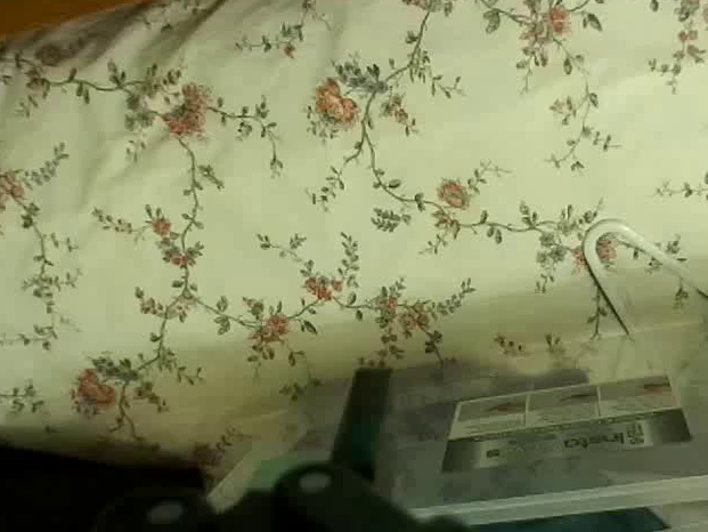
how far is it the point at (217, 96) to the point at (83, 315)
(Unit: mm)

221 millimetres

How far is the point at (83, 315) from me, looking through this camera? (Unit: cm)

73.4 centimetres

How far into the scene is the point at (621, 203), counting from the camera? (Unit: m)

0.614 metres

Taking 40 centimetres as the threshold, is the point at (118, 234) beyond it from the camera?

yes

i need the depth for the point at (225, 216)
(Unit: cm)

68.6 centimetres

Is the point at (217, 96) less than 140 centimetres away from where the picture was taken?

yes

